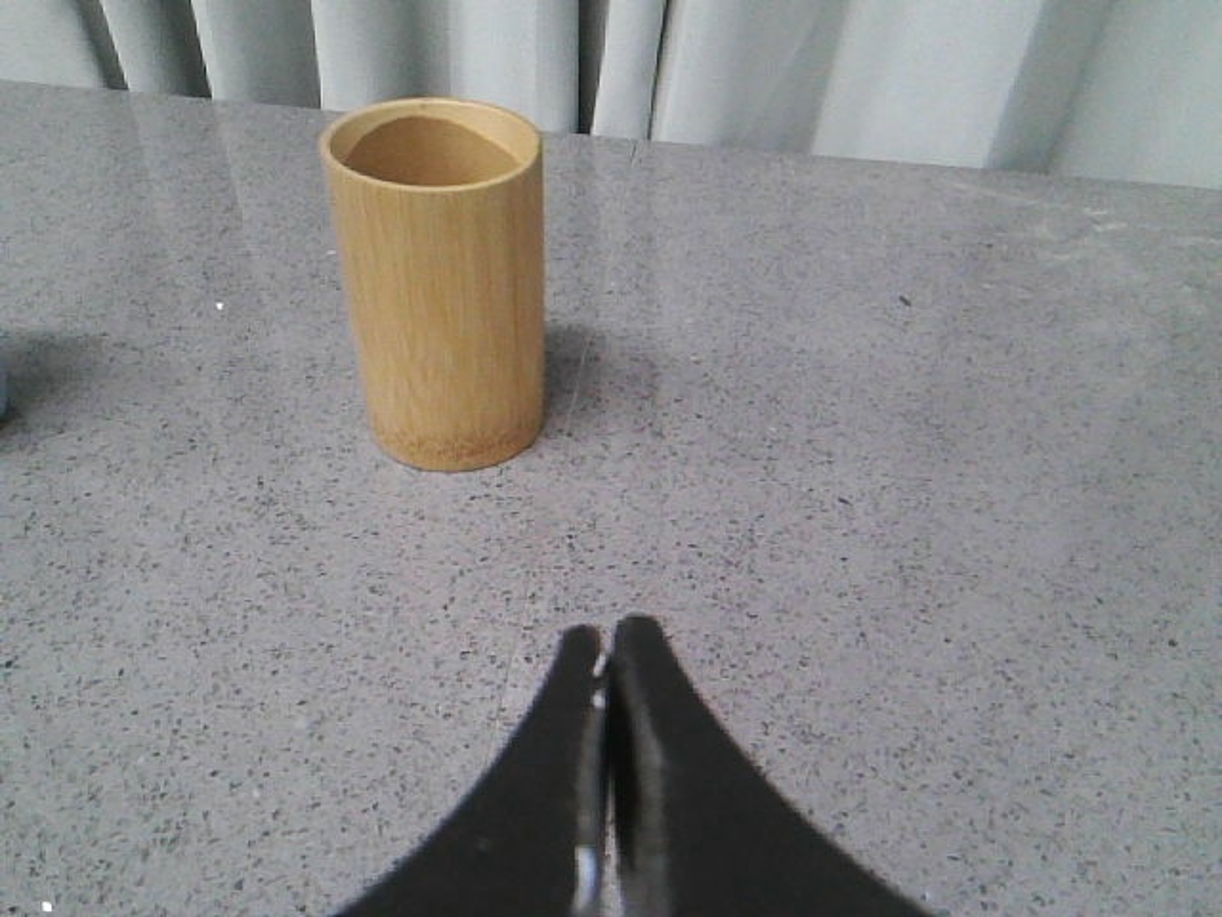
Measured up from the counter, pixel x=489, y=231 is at 0.112 metres.
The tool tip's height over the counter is 0.167 metres.
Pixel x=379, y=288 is 0.088 metres above the counter.
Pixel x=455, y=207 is 0.122 metres above the counter.
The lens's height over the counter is 0.267 metres.
